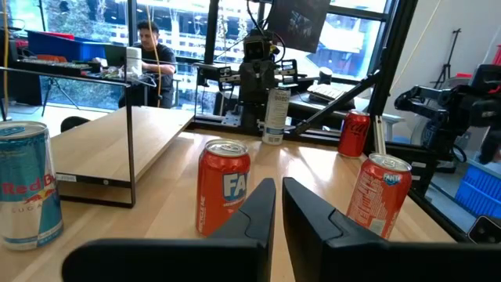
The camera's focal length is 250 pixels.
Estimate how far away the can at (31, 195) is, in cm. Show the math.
True span ≈ 13.9 cm
Endpoints: (31, 121), (31, 248)
Span in the image = 248 - 121 = 127 px
Distance = focal length · true span / span in the image = 250 · 13.9 / 127 = 27.4 cm
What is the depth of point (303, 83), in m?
1.282
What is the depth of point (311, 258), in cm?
6.6
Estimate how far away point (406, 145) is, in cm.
81.5
